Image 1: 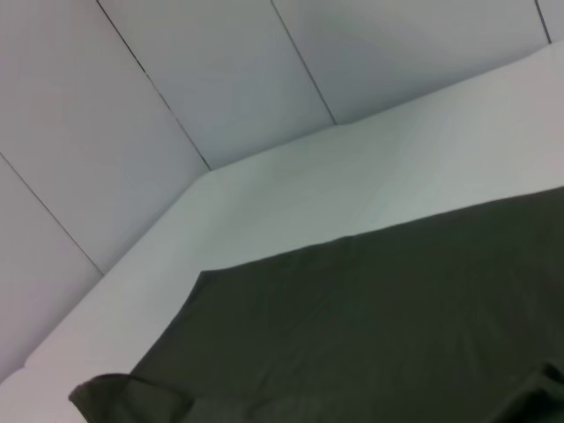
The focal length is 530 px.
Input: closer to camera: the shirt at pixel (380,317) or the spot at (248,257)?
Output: The shirt at pixel (380,317).
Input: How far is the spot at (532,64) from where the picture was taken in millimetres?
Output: 792 mm.
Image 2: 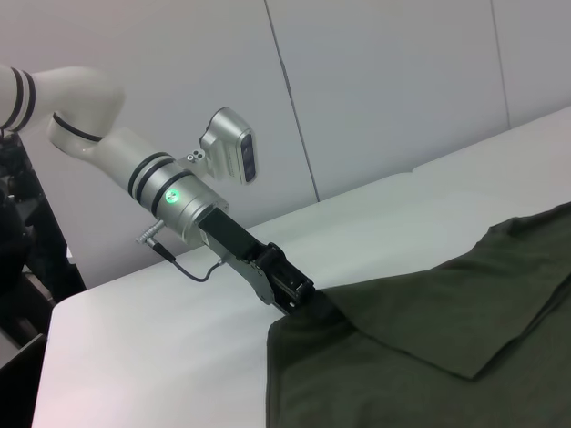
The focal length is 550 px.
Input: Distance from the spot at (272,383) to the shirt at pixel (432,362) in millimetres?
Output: 130 mm.
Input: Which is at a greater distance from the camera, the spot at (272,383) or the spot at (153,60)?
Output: The spot at (153,60).
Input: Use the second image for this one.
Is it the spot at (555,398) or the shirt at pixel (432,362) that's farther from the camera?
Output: The shirt at pixel (432,362).
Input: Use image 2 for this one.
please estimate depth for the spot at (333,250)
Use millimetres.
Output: 706 mm.
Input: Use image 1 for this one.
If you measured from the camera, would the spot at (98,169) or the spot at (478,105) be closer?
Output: The spot at (478,105).
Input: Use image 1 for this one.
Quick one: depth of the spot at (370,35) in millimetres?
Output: 913 mm.
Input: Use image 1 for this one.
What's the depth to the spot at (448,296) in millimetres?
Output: 459 mm.
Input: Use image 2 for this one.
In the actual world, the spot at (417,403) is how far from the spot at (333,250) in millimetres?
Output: 331 mm.
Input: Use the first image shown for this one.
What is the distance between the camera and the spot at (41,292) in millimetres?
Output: 952 mm.
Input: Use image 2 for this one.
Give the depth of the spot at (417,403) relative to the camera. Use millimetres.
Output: 388 mm.
